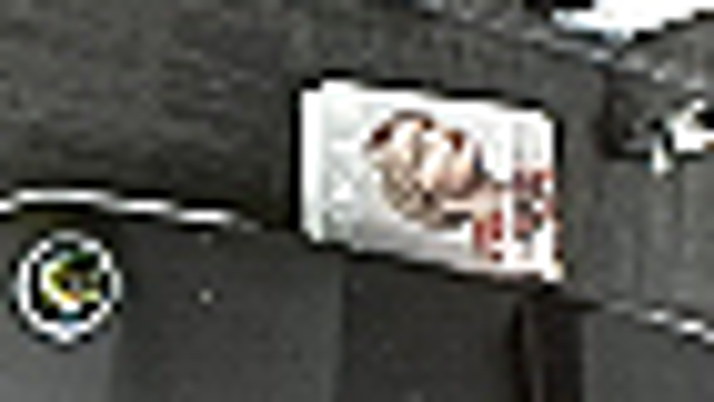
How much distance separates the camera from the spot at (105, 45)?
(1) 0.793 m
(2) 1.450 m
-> 1
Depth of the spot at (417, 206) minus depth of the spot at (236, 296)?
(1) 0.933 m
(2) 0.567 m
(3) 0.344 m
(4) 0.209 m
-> 3
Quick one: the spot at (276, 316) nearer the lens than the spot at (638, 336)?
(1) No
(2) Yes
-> 2
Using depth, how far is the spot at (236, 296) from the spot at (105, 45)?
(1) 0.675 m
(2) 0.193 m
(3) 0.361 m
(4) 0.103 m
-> 3
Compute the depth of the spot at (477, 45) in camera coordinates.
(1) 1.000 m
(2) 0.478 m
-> 1
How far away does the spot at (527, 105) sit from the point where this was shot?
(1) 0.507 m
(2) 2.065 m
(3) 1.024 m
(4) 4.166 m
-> 3
